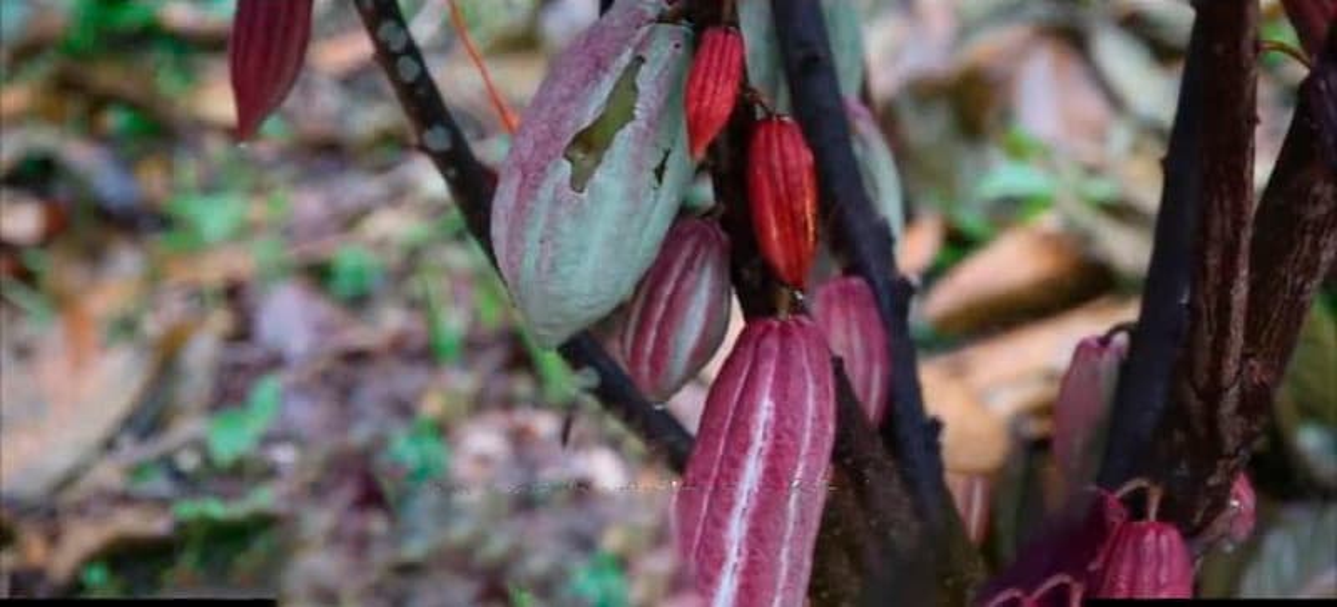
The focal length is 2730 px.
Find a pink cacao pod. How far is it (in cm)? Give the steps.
Position in the image: (677, 310)
Opposite edges: (649, 397), (709, 221)
Apparent size = sqrt((709 - 649)^2 + (397 - 221)^2) = 186 px
Real size ≈ 11.0 cm
Depth = focal length * real size / apparent size = 2730 * 11.0 / 186 = 161.5 cm
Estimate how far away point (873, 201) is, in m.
1.958
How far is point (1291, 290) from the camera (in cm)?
163.8
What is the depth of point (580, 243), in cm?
155.4
